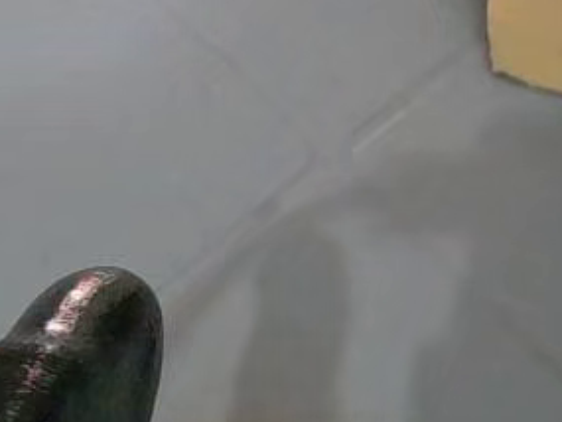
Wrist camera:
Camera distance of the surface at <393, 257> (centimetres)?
approx. 19.4 cm
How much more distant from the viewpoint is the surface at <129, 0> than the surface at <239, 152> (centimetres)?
approx. 3.2 cm
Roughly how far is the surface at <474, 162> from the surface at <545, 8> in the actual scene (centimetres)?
approx. 10.2 cm
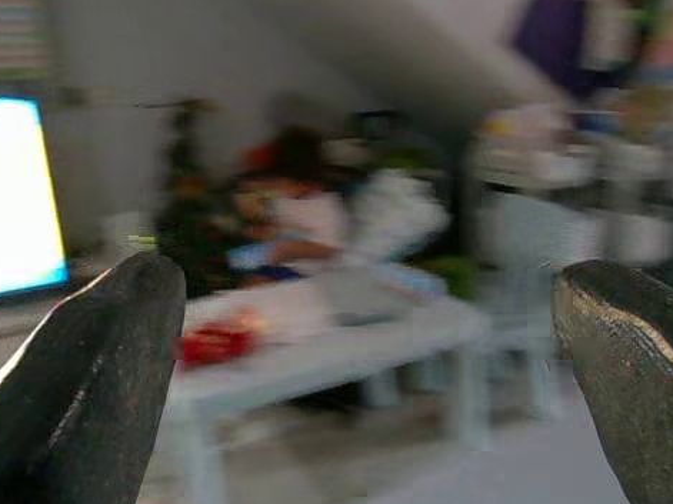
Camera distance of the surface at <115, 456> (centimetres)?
approx. 7.1 cm
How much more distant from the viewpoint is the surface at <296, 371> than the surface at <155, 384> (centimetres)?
approx. 93.1 cm
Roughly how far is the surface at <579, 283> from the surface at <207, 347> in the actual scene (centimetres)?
approx. 99.0 cm
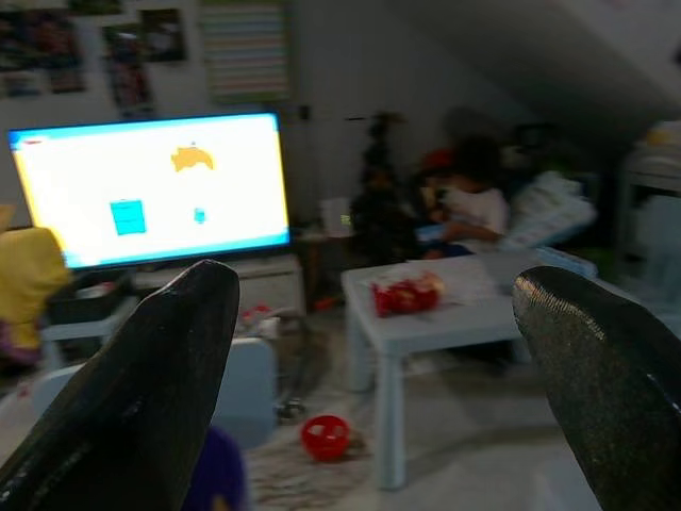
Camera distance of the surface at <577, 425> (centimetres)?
approx. 7.7 cm
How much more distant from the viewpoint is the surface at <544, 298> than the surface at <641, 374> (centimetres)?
approx. 2.5 cm
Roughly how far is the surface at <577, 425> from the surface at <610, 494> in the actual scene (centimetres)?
approx. 1.1 cm
